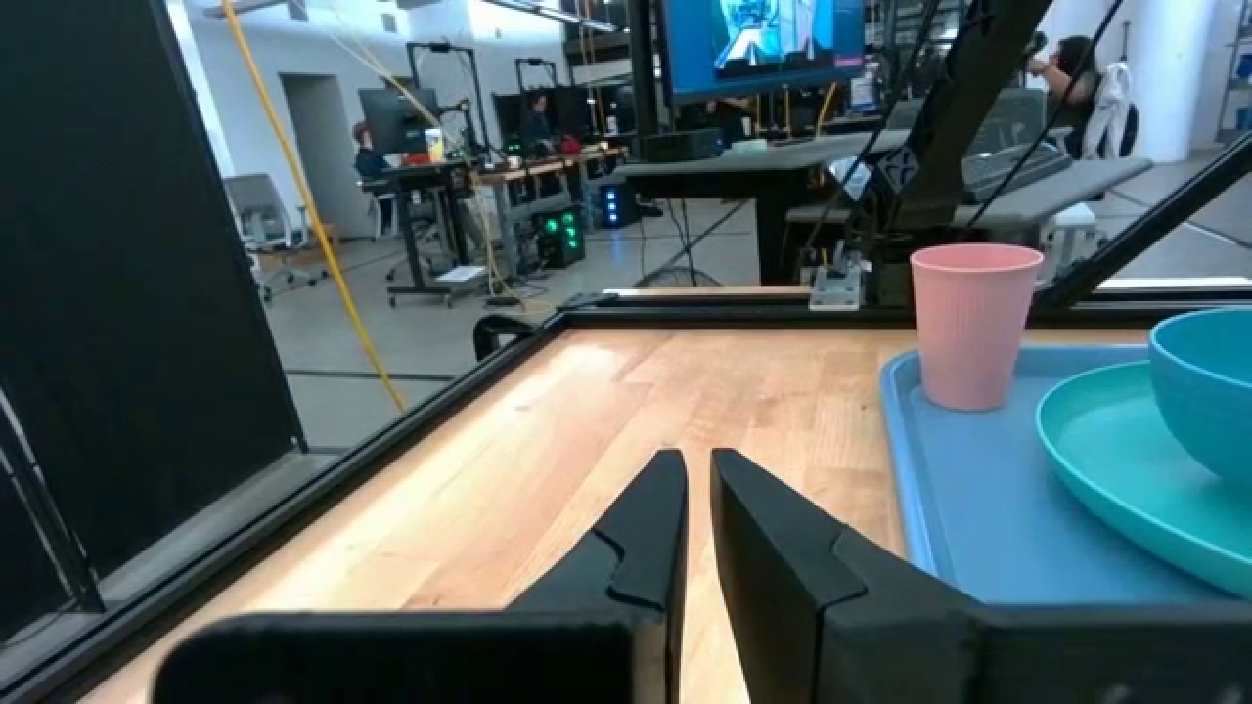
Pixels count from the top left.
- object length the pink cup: 123 millimeters
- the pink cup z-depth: 415 millimeters
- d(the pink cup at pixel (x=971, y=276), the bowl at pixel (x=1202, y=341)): 124 millimeters
